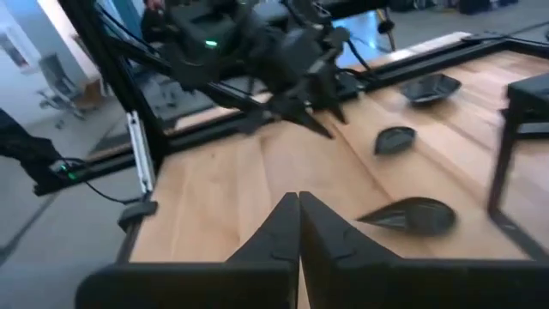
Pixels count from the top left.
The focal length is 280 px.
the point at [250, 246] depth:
2.5 in
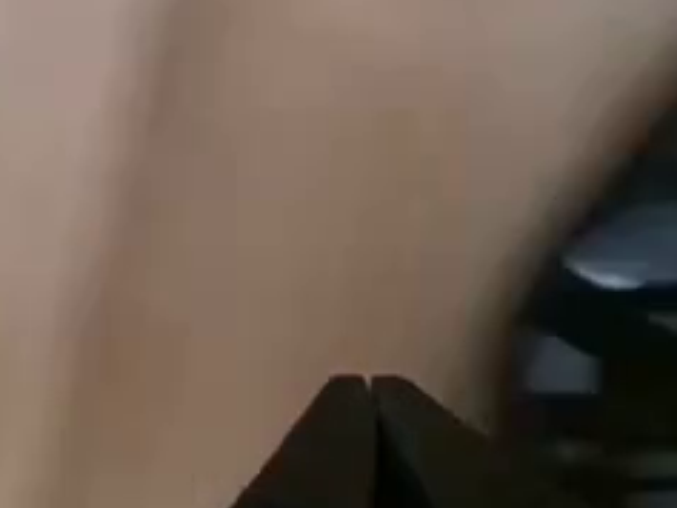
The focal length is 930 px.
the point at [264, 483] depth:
3.0 in
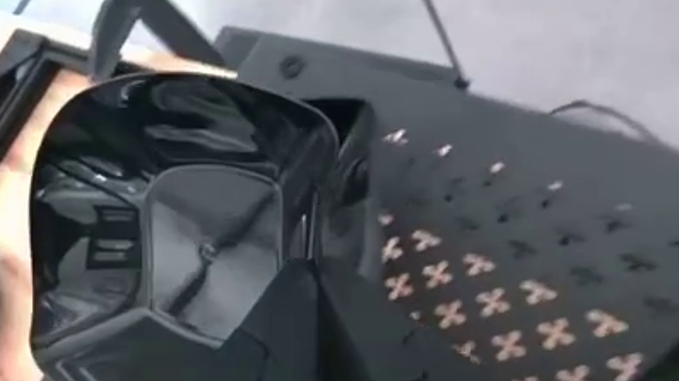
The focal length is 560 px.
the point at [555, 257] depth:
5.8 in
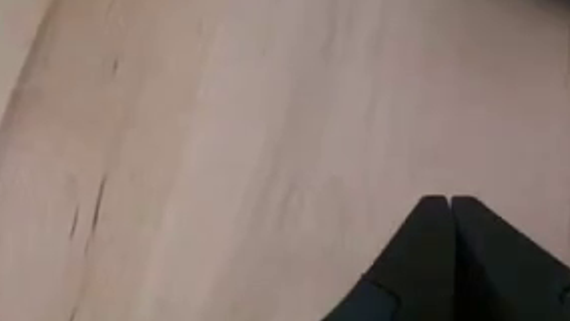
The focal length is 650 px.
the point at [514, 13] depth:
5.2 in
